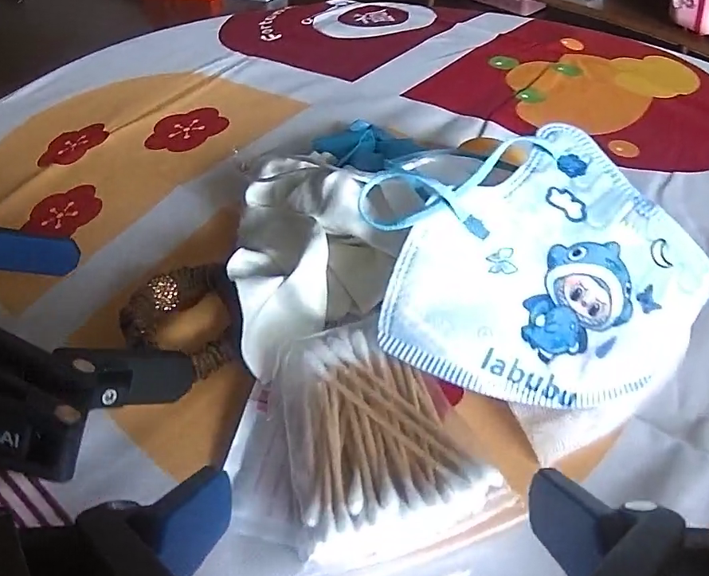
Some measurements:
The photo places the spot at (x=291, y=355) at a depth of 19.4 centimetres.
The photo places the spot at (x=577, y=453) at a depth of 18.4 centimetres.
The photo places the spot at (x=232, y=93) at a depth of 39.4 centimetres.
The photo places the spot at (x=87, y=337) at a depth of 24.5 centimetres.
